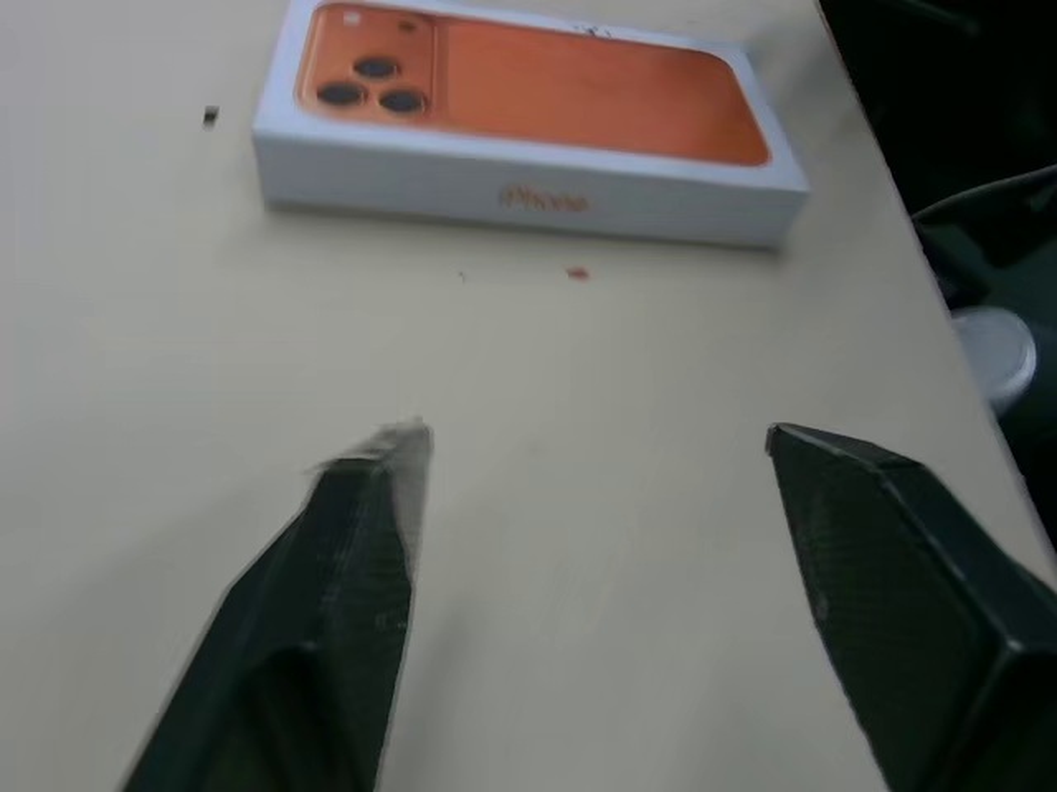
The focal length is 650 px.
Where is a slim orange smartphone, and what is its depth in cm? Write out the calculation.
Pixel: (464, 75)
Endpoints: (302, 56), (748, 106)
Apparent size = √((748 - 302)² + (106 - 56)²) = 449 px
Physical size ≈ 16.8 cm
Distance = focal length × physical size / apparent size = 650 × 16.8 / 449 = 24.3 cm
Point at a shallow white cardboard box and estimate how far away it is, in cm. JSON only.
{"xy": [504, 169], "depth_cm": 21.0}
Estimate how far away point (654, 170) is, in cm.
21.8
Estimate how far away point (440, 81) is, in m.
0.223
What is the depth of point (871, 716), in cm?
7.4
